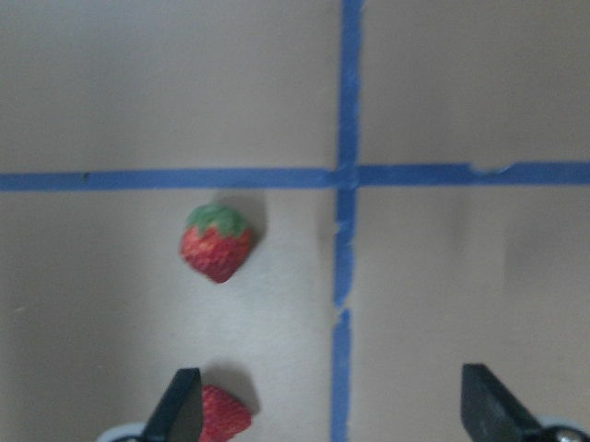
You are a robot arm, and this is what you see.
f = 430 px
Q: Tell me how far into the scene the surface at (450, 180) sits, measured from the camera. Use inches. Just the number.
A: 7.2
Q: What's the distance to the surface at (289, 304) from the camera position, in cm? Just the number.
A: 20.7
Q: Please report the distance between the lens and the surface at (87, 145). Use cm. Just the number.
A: 21.7
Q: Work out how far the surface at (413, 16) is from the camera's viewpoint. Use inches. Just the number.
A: 7.0
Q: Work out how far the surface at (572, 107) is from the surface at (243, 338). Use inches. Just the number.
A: 7.0
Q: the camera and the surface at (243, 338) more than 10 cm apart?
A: yes
